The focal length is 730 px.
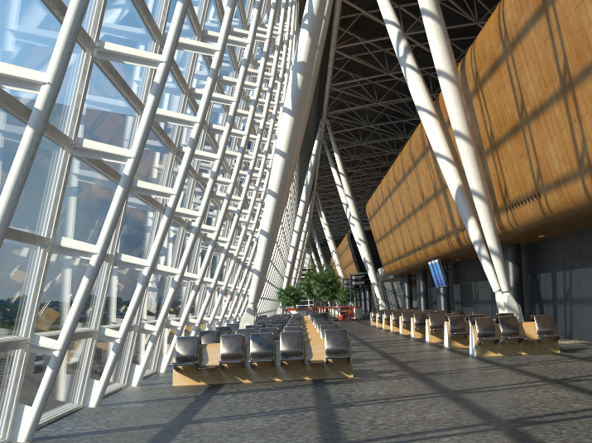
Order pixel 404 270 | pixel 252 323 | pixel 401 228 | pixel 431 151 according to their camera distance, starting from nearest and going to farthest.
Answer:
1. pixel 252 323
2. pixel 431 151
3. pixel 401 228
4. pixel 404 270

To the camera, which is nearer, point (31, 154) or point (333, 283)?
point (31, 154)

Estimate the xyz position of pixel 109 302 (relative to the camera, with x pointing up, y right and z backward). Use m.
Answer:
(-1.27, -2.89, -11.29)

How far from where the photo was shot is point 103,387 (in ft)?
34.5

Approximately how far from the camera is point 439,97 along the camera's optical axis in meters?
24.1

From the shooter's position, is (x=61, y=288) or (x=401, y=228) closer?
(x=61, y=288)

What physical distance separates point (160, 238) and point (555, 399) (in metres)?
5.89

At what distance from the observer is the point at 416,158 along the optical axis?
2955cm

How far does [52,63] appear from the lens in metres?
5.48

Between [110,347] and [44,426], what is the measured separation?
2995mm

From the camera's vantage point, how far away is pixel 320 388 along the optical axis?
11445 mm

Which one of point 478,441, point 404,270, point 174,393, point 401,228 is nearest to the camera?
point 478,441

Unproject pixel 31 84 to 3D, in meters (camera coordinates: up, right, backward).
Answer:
(1.00, -1.96, -5.52)

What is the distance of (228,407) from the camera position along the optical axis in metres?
9.75

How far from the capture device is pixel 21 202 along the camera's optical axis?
727cm

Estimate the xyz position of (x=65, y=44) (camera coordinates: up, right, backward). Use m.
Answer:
(1.29, -1.69, -5.50)

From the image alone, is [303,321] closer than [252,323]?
No

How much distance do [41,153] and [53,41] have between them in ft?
3.64

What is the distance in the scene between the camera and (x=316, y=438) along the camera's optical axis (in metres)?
7.21

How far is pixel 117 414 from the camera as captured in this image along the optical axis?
9621 millimetres

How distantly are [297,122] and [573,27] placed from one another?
8512 millimetres

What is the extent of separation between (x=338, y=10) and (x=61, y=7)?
27761mm

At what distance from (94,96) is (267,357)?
6.03 meters
